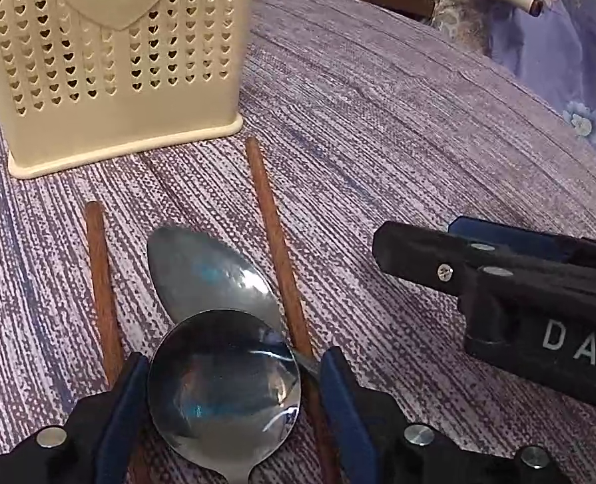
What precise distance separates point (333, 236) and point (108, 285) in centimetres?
9.7

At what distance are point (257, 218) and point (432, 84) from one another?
0.796 ft

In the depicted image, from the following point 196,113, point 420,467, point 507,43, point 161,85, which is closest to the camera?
point 420,467

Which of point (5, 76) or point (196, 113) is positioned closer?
point (5, 76)

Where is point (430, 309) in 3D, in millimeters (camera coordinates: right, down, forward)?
(56, 27, 163)

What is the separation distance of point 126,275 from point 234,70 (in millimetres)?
117

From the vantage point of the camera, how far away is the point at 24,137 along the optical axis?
15.8 cm

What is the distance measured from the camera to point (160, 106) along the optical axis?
18.8 centimetres

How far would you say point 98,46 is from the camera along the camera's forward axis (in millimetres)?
147

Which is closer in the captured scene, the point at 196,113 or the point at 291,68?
the point at 196,113

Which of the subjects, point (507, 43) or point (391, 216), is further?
point (507, 43)

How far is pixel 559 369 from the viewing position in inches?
2.54

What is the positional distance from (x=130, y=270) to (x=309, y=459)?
96 mm

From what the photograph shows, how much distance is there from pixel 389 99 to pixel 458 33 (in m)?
0.584

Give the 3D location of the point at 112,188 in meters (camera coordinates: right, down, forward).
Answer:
(-0.086, -0.026, 0.176)

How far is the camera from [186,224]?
169mm

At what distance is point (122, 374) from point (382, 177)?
167 mm

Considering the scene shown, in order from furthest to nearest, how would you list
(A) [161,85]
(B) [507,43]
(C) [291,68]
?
(B) [507,43] → (C) [291,68] → (A) [161,85]

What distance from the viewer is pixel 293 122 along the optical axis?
23.9cm

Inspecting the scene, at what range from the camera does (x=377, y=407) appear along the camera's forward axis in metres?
0.087

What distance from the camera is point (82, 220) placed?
0.161 m

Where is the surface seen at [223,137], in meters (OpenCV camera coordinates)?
(-0.040, -0.058, 0.219)

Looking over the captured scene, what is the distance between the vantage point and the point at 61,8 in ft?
0.411
